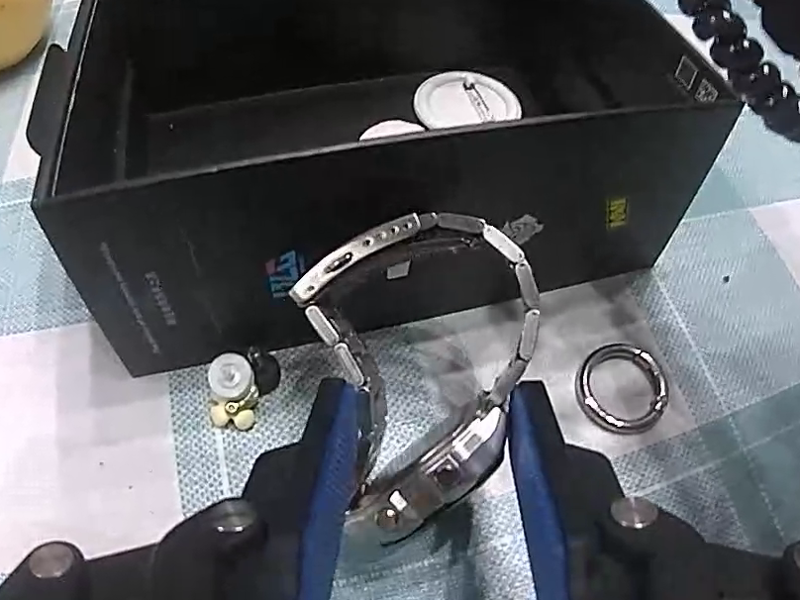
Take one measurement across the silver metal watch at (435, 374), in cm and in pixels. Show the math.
True size ≈ 6.1 cm
Edge pixels: (394, 220), (467, 493)
Size in the image = √((467 - 394)² + (493 - 220)²) = 283 px
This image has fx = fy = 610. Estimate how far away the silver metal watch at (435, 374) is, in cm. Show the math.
Depth = focal length · true size / size in the image = 610 · 6.1 / 283 = 13.1 cm
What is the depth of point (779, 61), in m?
0.31
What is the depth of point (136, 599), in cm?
6.2
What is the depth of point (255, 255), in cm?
13.1
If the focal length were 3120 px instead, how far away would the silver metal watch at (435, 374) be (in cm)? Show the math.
Depth = focal length · true size / size in the image = 3120 · 6.1 / 283 = 67.3 cm
